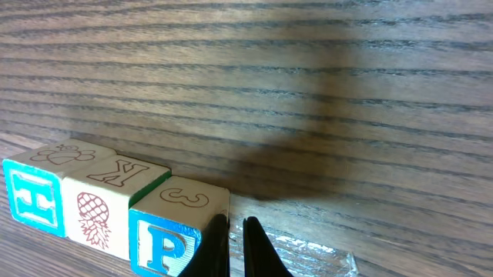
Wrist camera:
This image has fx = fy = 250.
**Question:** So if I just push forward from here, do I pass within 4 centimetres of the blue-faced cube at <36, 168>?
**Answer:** No

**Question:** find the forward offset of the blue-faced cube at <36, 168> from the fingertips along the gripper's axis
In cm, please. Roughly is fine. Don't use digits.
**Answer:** One centimetre

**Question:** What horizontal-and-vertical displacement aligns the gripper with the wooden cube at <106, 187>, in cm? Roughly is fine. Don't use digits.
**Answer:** Five centimetres left, then one centimetre up

